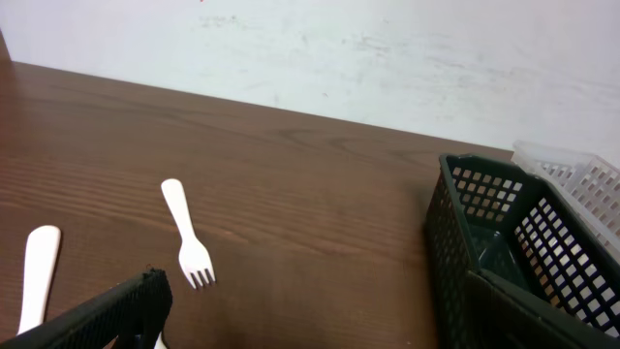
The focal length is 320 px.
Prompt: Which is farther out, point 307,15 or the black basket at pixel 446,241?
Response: point 307,15

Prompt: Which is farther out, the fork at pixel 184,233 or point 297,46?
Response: point 297,46

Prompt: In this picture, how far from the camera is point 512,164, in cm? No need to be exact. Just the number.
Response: 36

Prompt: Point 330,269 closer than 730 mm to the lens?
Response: yes

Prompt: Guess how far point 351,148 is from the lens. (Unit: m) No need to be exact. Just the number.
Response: 0.52

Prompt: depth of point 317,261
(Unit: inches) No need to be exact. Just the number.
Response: 12

